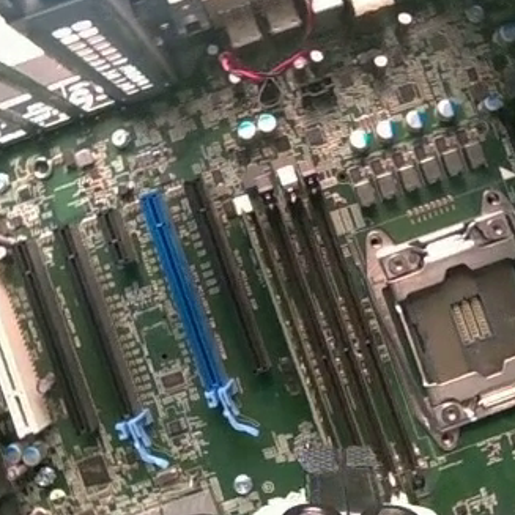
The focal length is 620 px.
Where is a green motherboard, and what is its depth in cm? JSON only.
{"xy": [287, 181], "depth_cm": 26.2}
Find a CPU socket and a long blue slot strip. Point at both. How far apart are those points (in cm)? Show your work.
CPU socket: pixel (470, 309), depth ~ 27.9 cm
Long blue slot strip: pixel (221, 388), depth ~ 26.5 cm
Difference across the image ~ 11.5 cm
Depth difference = 27.9 - 26.5 = 1.4 cm
Straight-line distance = sqrt(difference across the image**2 + depth difference**2) = sqrt(11.5**2 + 1.4**2) = 11.6 cm
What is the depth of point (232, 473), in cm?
27.8
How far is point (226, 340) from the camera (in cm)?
28.0
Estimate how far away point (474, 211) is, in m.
0.28
